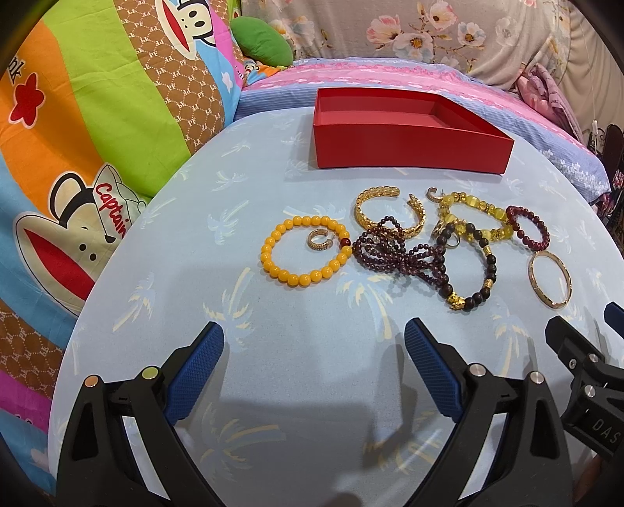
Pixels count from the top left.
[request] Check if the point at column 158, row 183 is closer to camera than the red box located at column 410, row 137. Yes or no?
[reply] No.
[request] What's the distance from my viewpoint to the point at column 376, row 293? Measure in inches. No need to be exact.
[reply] 6 inches.
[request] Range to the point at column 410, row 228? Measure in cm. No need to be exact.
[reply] 17 centimetres.
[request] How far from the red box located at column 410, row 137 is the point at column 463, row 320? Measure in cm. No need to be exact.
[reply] 18 centimetres.
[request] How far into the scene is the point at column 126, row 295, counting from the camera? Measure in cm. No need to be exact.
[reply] 16 centimetres.
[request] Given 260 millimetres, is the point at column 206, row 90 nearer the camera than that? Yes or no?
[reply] No.
